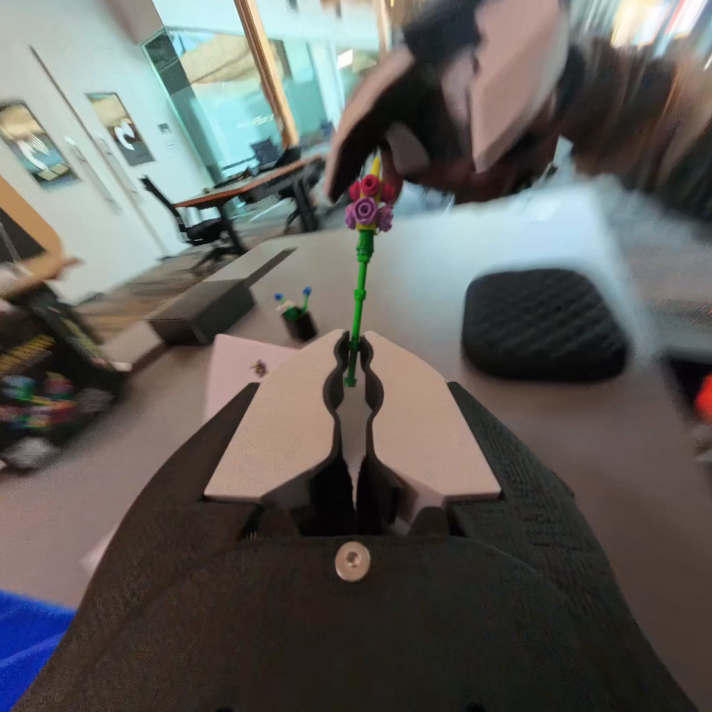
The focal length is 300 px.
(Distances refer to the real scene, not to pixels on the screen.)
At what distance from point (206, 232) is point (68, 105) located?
255.8cm

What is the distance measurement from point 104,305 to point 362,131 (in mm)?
4435

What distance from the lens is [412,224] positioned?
636 mm

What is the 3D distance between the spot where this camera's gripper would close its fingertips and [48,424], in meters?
0.371

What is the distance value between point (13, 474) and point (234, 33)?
6422 millimetres

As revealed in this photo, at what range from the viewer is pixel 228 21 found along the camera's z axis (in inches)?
171.12

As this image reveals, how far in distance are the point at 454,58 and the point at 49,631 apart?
12.69 inches

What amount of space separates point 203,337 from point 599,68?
0.456 metres

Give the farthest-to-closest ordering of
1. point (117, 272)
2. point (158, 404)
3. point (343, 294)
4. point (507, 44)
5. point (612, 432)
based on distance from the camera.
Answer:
point (117, 272), point (343, 294), point (158, 404), point (612, 432), point (507, 44)

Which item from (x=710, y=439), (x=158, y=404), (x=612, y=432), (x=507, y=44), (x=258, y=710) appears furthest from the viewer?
(x=158, y=404)

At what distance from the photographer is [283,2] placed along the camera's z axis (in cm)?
485.2

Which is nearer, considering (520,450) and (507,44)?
(520,450)

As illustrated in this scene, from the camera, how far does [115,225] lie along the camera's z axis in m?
3.997

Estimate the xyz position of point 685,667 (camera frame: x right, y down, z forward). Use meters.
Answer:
(0.128, 0.122, 0.117)

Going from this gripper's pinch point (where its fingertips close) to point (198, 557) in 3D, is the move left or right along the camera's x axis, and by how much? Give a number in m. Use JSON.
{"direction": "left", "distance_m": 0.027}

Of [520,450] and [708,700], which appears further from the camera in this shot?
[708,700]

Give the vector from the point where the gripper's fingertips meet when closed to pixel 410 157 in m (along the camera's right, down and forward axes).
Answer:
(0.031, -0.101, 0.022)

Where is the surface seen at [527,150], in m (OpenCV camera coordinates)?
(0.092, -0.111, 0.160)

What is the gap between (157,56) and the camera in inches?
164.26

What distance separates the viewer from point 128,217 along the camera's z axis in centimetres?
411.7

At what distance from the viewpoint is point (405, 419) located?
0.081 meters

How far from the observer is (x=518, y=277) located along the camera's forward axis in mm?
324

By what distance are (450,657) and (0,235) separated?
0.568 meters

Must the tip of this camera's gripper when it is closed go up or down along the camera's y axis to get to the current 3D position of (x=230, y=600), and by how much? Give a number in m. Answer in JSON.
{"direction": "down", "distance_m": 0.046}

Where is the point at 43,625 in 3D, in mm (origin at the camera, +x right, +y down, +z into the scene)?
(-131, 113, 125)

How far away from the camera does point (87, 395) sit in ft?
1.113
